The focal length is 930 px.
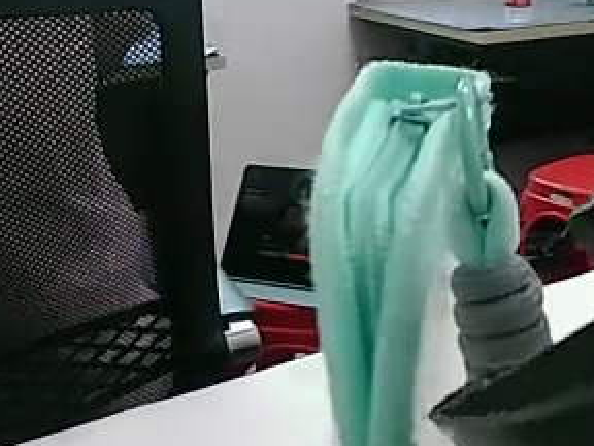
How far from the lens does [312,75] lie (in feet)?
9.173

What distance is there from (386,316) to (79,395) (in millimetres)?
671

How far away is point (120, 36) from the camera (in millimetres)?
655

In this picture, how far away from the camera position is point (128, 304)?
77.1 centimetres

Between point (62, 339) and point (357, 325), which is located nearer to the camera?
point (357, 325)

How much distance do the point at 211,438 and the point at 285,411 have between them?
41 millimetres

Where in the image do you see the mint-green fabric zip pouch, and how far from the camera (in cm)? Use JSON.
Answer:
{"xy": [392, 306], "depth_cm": 12.6}

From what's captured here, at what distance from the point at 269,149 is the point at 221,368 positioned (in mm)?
2023

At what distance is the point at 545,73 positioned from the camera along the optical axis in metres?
2.576

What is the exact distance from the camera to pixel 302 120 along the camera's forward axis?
2.820 meters

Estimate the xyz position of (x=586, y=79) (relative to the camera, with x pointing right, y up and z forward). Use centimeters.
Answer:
(83.1, 41.5, 263.1)

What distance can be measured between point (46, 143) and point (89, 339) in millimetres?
168

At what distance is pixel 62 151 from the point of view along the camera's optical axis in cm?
68.3

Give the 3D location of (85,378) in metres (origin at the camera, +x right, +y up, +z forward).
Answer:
(-0.166, -0.124, 0.761)

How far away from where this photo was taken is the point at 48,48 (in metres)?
0.645

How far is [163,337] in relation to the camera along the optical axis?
78.0 cm

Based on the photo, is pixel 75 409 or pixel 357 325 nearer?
pixel 357 325
